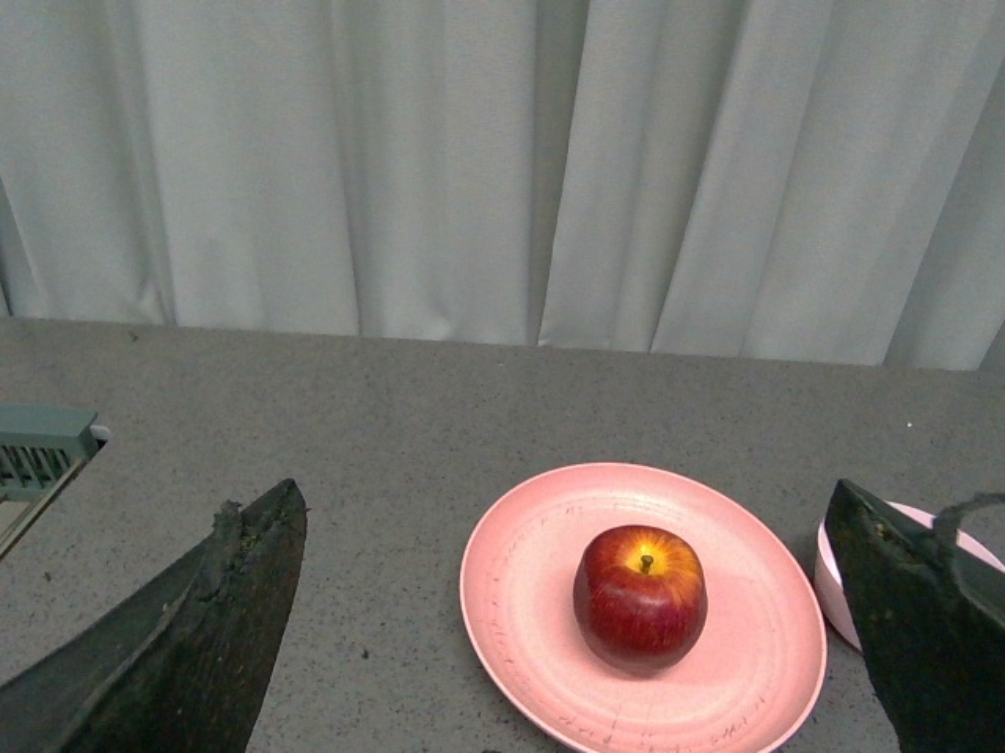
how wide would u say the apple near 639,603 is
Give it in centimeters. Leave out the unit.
7.3
